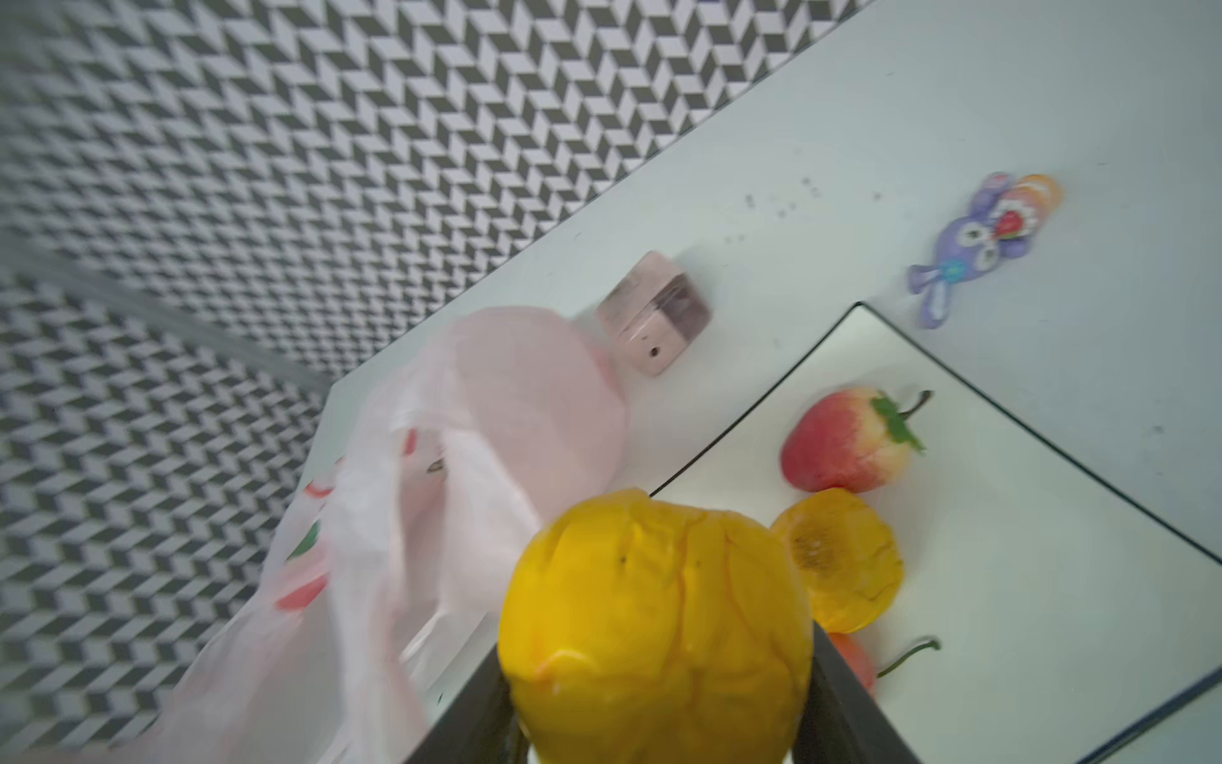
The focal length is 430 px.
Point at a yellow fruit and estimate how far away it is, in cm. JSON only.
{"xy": [655, 648], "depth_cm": 6.3}
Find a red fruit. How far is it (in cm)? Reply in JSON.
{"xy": [850, 444], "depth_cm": 21.1}
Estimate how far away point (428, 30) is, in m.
0.429
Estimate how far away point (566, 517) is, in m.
0.079
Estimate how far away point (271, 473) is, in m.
0.691
